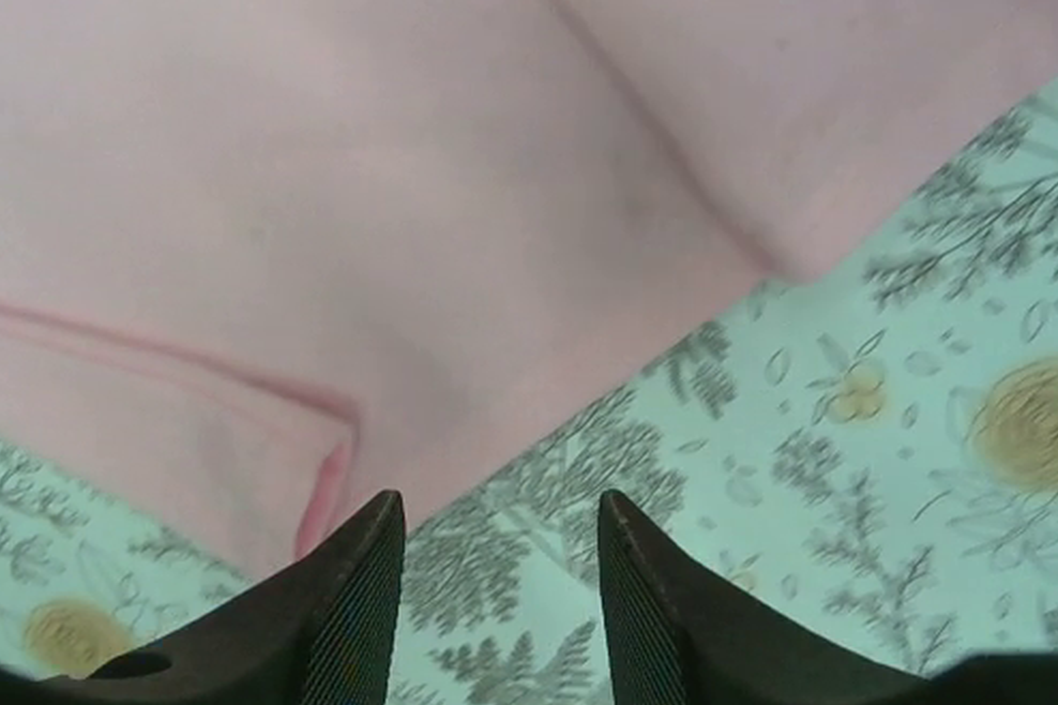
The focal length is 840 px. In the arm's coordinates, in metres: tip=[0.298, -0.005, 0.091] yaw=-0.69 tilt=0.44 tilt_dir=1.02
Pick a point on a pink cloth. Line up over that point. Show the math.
Pink cloth: at (270, 196)
Going straight down, the gripper lands at: (523, 345)
Offset right in the image ≈ -0.062 m
Offset up in the image ≈ 0.038 m
Image right, in the arm's axes = (cos(yaw), sin(yaw)) = (cos(-0.69), sin(-0.69)) = (0.771, -0.637)
Image up, in the arm's axes = (-sin(yaw), cos(yaw)) = (0.637, 0.771)
Move = offset right × image right + offset up × image up = -0.062 × (0.771, -0.637) + 0.038 × (0.637, 0.771) = (-0.024, 0.069) m
Target = tip + move = (0.298, -0.005) + (-0.024, 0.069) = (0.274, 0.064) m
Distance to move = √((-0.024)² + 0.069²) = 0.073 m
Lined up before moving (within 0.02 m)? 0.073 ≥ 0.02, so no
